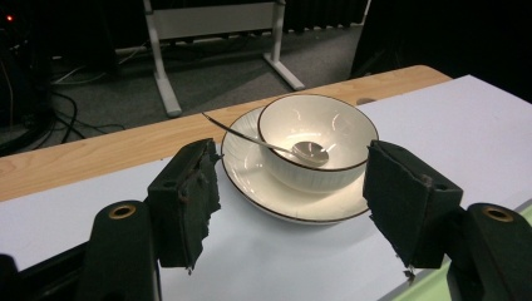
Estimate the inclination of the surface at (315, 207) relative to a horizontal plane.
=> About 15°
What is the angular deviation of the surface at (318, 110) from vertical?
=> About 32°
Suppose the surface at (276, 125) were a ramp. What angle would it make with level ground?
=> About 60°
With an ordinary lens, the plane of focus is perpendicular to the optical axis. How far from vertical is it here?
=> About 43°
